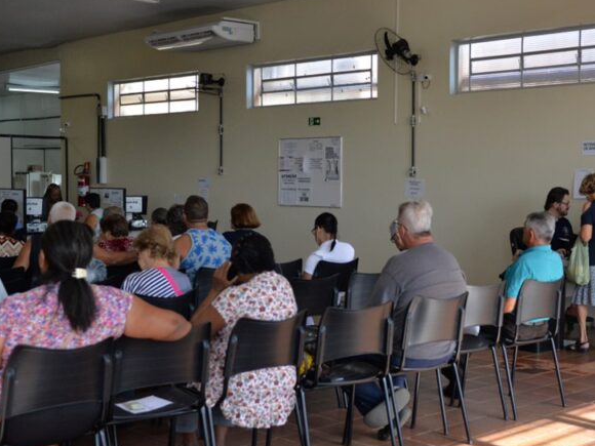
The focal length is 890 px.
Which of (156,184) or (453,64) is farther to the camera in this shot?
(156,184)

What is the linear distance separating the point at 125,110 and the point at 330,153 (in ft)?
13.4

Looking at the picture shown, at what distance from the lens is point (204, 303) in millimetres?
3761

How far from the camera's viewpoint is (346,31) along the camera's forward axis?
9.50 m

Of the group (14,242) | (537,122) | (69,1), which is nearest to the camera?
(14,242)

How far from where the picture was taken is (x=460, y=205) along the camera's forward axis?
27.8 ft

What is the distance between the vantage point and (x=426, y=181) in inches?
344

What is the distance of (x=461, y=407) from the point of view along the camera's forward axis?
4467 millimetres

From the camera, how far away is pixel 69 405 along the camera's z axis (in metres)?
3.01

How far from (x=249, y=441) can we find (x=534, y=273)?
2.03 meters

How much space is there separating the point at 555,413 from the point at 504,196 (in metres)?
3.54

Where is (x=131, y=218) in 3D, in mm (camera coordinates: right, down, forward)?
(-2084, -52, 11455)

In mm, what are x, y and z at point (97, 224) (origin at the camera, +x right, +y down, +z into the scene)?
(-1727, 9, 7901)

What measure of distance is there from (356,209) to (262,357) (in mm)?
6055

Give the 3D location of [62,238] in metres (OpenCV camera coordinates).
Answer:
(-0.78, 0.05, 3.02)

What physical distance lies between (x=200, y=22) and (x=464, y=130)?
427cm

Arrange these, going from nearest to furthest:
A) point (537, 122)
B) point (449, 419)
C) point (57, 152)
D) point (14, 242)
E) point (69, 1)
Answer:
point (449, 419)
point (14, 242)
point (537, 122)
point (69, 1)
point (57, 152)

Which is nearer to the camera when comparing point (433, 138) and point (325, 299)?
point (325, 299)

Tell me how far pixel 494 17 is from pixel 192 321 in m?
5.45

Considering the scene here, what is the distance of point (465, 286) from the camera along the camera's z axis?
442 cm

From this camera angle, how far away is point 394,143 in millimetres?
9042

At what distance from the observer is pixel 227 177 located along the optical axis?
36.0ft

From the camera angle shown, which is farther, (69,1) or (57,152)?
(57,152)
